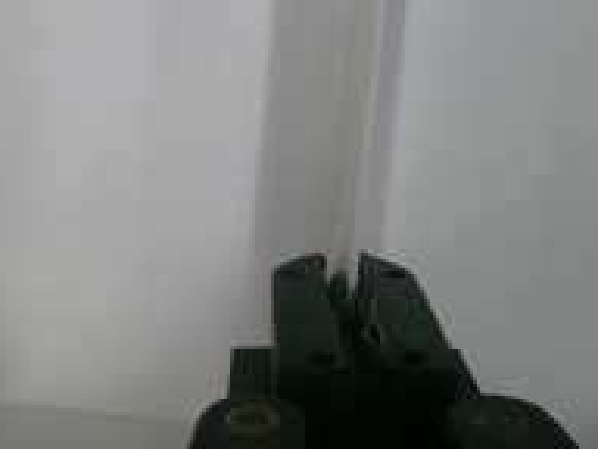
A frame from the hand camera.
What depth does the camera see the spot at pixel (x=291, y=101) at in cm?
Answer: It's about 15.0cm away.
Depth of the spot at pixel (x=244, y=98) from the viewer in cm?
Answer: The camera is 14.9cm from the spot at pixel (x=244, y=98).
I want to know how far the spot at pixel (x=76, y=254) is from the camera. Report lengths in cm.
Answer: The camera is 14.4cm from the spot at pixel (x=76, y=254).
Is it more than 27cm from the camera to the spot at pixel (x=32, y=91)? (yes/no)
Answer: no
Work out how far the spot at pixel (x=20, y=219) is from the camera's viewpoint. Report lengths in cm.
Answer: Estimated at 14.3cm.
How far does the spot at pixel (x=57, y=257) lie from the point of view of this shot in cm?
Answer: Estimated at 14.4cm.
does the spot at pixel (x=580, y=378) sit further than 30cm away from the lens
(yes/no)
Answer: no
